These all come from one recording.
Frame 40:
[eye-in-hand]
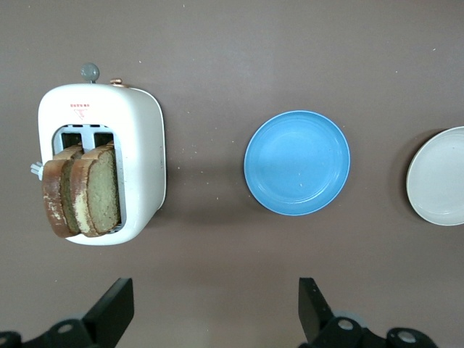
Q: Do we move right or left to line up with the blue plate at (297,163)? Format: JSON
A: {"estimate": "right"}
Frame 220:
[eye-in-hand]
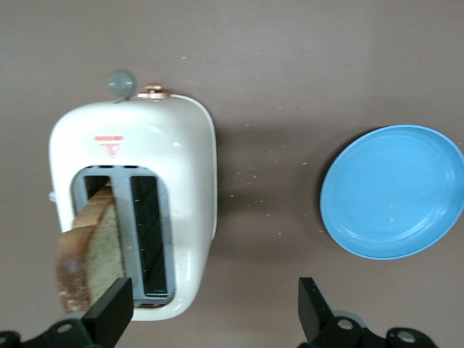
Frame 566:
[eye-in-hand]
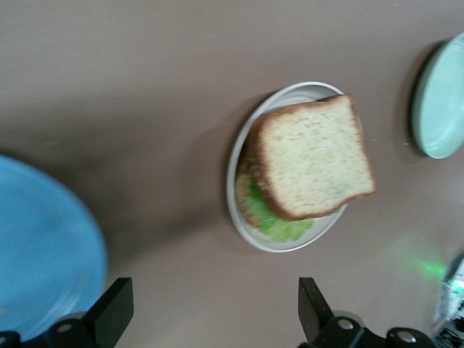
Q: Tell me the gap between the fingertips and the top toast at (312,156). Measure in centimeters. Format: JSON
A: {"estimate_cm": 15.8}
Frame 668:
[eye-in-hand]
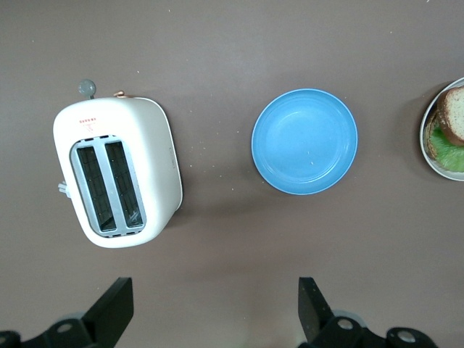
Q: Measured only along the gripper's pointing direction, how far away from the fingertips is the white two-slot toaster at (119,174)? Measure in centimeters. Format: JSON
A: {"estimate_cm": 27.0}
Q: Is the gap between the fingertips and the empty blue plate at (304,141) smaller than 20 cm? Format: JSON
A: {"estimate": false}
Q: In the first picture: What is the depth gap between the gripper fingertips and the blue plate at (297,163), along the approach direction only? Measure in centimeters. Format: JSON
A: {"estimate_cm": 38.2}
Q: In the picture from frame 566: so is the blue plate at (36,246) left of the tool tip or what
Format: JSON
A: {"estimate": true}
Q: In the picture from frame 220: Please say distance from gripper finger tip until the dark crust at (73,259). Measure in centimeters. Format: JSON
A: {"estimate_cm": 11.1}
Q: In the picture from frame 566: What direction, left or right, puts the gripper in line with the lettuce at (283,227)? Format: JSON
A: {"estimate": "right"}
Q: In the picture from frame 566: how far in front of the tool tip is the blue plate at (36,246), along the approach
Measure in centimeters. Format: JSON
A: {"estimate_cm": 5.7}
